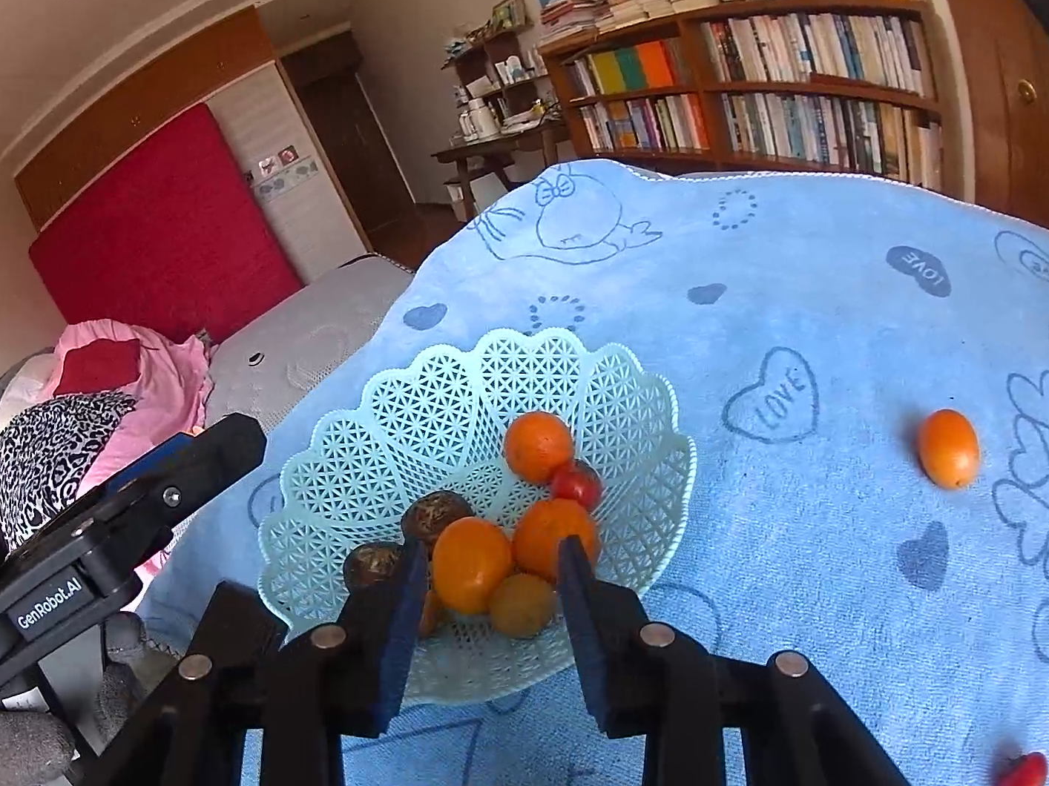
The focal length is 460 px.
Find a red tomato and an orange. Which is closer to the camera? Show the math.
Red tomato: at (572, 480), depth ≈ 21.6 cm
Orange: at (473, 554), depth ≈ 19.0 cm
Depths: 19.0 < 21.6
Closer: orange
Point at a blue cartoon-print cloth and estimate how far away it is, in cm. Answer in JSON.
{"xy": [807, 313], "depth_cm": 26.0}
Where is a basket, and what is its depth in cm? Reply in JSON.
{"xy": [428, 423], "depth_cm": 29.2}
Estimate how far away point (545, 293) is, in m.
0.380
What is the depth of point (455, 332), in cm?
34.3
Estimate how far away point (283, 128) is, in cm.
270.4
